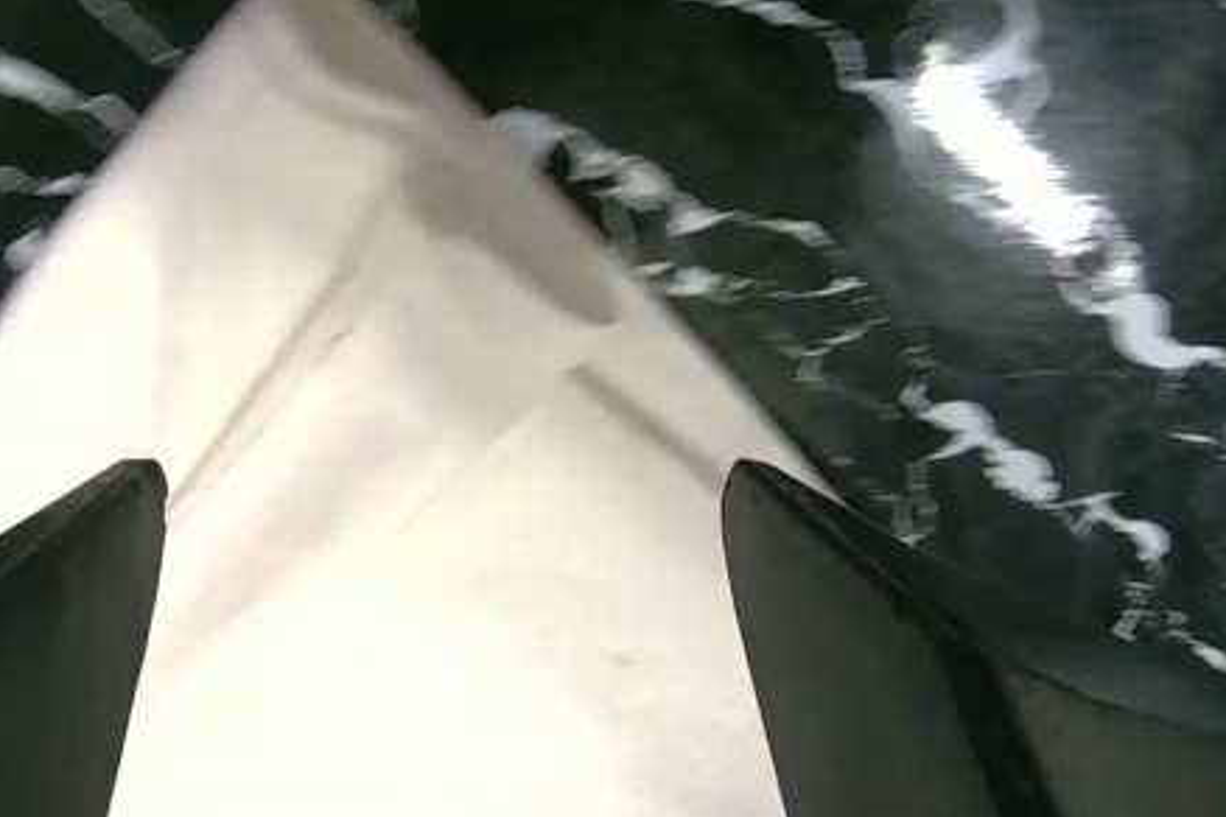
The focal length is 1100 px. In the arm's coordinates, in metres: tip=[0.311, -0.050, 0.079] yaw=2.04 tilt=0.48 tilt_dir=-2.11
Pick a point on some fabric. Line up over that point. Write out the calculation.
Fabric: at (446, 723)
Going straight down, the gripper lands at: (524, 320)
Error right in the image ≈ -0.022 m
Error up in the image ≈ -0.123 m
Image right, in the arm's axes = (cos(yaw), sin(yaw)) = (cos(2.04), sin(2.04)) = (-0.452, 0.892)
Image up, in the arm's axes = (-sin(yaw), cos(yaw)) = (-0.892, -0.452)
Move = error right * image right + error up * image up = -0.022 * (-0.452, 0.892) + (-0.123) * (-0.892, -0.452) = (0.120, 0.036) m
Target = tip + move = (0.311, -0.050) + (0.120, 0.036) = (0.431, -0.014) m
Distance to move = sqrt(0.120^2 + 0.036^2) = 0.125 m
Already lined up (within 0.02 m)? 0.125 >= 0.02, so no
